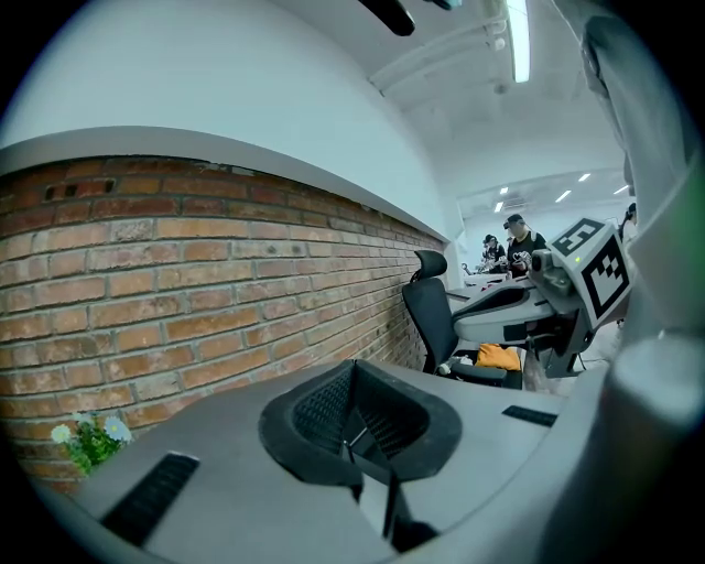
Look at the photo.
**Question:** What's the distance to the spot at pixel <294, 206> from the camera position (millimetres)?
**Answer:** The spot at pixel <294, 206> lies at roughly 542 millimetres from the camera.

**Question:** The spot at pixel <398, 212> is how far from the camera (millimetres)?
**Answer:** From the lens, the spot at pixel <398, 212> is about 954 millimetres away.

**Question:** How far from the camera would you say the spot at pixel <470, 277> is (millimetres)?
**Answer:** The spot at pixel <470, 277> is at a depth of 3399 millimetres.

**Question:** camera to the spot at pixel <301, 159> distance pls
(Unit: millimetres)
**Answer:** The camera sees the spot at pixel <301, 159> at a depth of 402 millimetres.

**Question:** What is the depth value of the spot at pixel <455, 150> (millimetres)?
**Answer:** The spot at pixel <455, 150> is at a depth of 2123 millimetres.

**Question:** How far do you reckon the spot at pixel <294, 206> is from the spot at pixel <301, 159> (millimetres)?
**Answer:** In the real scene, the spot at pixel <294, 206> and the spot at pixel <301, 159> are separated by 175 millimetres, point to point.

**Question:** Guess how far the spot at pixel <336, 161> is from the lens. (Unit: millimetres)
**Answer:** Relative to the camera, the spot at pixel <336, 161> sits at a depth of 513 millimetres.

